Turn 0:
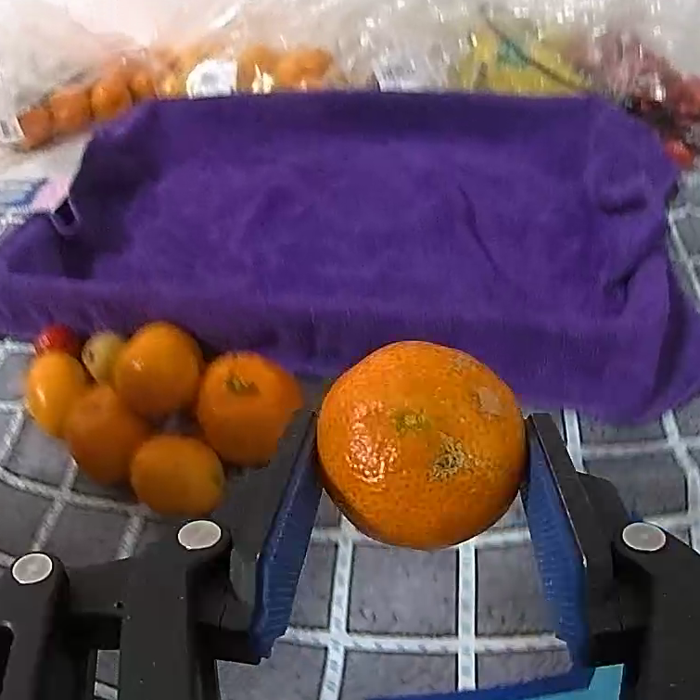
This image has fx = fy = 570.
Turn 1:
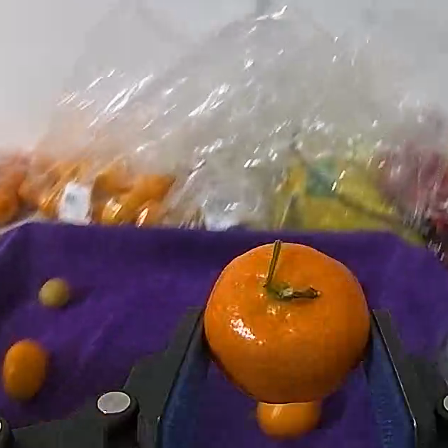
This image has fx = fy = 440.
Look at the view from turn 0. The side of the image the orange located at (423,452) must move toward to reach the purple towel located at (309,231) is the left.
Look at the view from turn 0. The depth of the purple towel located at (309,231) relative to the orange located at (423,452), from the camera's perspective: farther.
